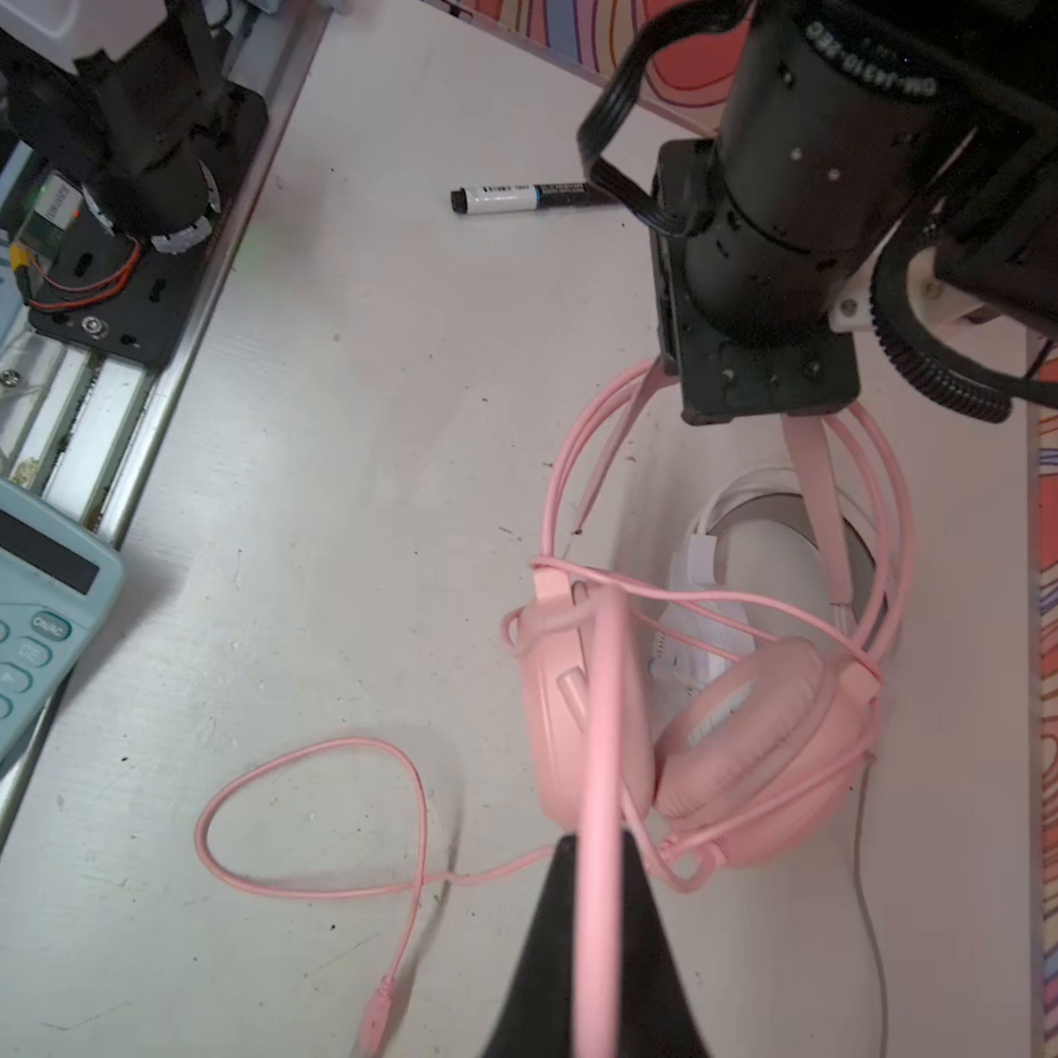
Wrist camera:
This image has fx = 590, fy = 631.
[request] Depth reading at the pink ear cup near [716, 773], in cm? Spell it out.
[reply] twenty-four centimetres
[request] length the pink ear cup near [716, 773] please
I need it in cm. Spell it out.
[reply] nine centimetres
